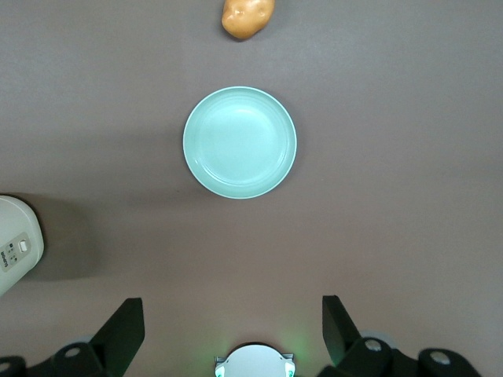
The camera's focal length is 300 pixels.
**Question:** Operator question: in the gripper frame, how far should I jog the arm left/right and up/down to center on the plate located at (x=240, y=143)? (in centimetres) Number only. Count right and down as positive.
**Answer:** (-1.9, -8.5)

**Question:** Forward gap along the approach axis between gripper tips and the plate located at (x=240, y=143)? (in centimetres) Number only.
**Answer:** 40.4

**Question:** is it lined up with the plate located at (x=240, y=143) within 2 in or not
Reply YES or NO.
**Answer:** NO.

